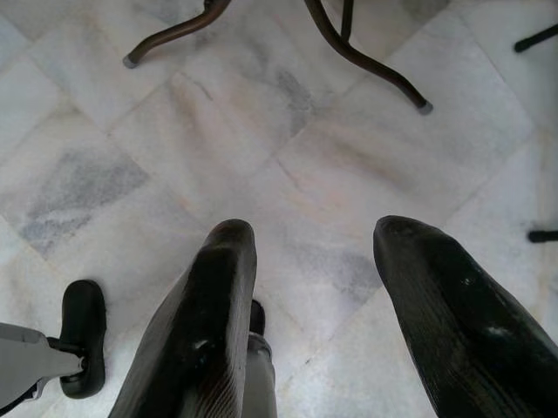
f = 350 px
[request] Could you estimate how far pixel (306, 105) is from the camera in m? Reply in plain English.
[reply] That's 0.730 metres.
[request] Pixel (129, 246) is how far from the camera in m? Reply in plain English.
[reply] It's about 0.668 metres away.
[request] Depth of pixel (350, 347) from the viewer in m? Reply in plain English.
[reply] Depth: 0.638 metres.
